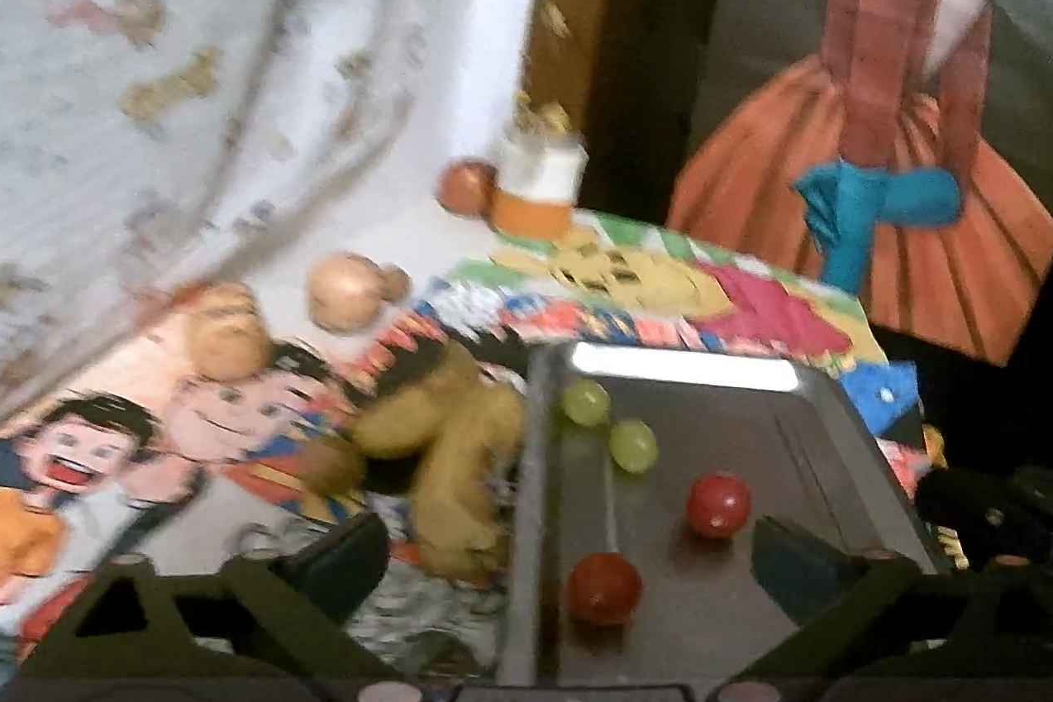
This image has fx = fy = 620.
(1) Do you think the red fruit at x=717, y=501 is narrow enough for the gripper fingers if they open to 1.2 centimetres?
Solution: No.
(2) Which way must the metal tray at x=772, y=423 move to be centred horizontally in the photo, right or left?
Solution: Left.
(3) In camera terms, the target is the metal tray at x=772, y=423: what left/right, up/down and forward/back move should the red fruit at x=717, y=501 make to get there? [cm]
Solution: Right 5.8 centimetres; up 2.6 centimetres; forward 9.7 centimetres.
